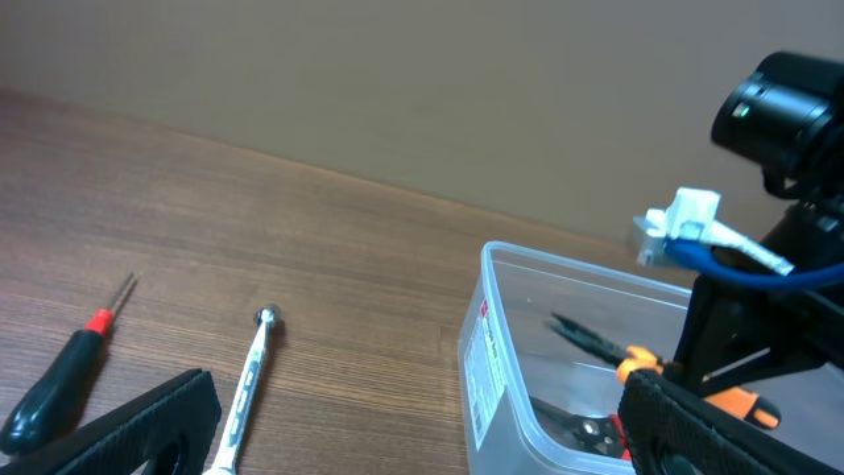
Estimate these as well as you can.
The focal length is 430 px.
- What is the two-direction offset between the gripper axis and the screwdriver at (45, 409)? Round it. Write numbers in words.
- Left: nineteen centimetres; down: ten centimetres.
- What is the Euclidean distance from the gripper fingertips to the wrench? Round it. Write numbers in words.
- Twenty-five centimetres.
- is the container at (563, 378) on the gripper's right side
Write 1 for yes and 0 for no.
- 1
- Give me the range from the camera to the container. Round it. Write numbers in words.
- Thirty-seven centimetres.
- Would the hand remain short of the screwdriver at (45, 409) following a 5 centimetres forward move along its axis? Write 1 for yes and 0 for no.
- 1
